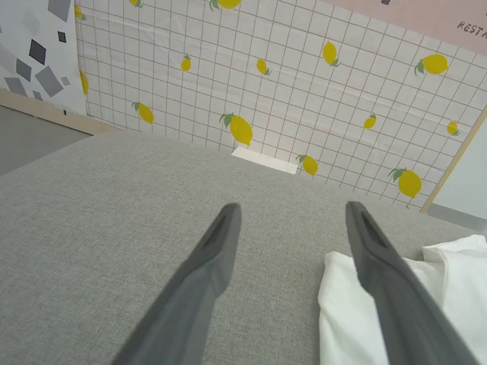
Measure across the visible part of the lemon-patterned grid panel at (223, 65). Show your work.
Real size ~ 124.6 cm
Endpoints: (76, 24), (467, 133)
Size in pixels = sqrt((467 - 76)**2 + (133 - 24)**2) = 406 px
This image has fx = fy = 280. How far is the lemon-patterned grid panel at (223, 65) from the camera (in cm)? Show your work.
Distance = focal length * real size / size in pixels = 280 * 124.6 / 406 = 85.9 cm
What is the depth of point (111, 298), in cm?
19.2
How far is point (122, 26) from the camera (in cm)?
81.4
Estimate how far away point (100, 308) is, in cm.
18.4
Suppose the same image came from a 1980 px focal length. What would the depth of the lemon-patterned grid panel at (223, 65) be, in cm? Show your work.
Distance = focal length * real size / size in pixels = 1980 * 124.6 / 406 = 607.7 cm
